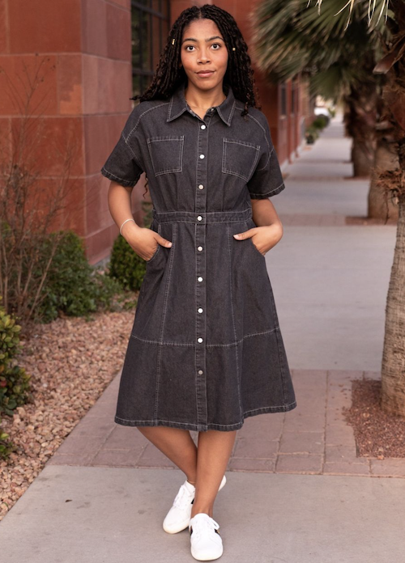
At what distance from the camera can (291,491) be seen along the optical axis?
137 inches

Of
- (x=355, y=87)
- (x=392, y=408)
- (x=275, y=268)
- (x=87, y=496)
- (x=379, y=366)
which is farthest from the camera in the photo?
(x=355, y=87)

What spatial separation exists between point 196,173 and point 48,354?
9.55ft

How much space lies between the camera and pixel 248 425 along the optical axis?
4227 mm

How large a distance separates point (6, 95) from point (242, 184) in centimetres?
531

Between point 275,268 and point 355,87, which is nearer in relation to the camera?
point 275,268

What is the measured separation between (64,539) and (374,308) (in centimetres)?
419

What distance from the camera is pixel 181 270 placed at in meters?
2.84

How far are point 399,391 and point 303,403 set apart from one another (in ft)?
1.93

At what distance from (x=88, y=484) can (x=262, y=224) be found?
1.35 m

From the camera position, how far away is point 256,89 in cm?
304

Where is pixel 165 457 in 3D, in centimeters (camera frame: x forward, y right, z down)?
(383, -17, 80)

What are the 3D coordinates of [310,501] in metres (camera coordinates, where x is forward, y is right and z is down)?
(3.38, 0.43, 0.88)

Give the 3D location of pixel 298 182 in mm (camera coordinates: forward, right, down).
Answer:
(17781, 2013, -2081)

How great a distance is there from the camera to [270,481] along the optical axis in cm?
358

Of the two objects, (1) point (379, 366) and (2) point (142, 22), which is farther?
(2) point (142, 22)

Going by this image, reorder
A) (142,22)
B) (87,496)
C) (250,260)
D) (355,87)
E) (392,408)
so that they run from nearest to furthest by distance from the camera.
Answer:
(250,260) < (87,496) < (392,408) < (142,22) < (355,87)

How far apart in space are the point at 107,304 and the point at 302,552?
3805 mm

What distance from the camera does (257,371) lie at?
9.85 feet

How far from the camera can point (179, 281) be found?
284 cm

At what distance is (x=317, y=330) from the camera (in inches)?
242

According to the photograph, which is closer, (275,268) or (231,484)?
(231,484)

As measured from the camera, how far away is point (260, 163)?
299cm
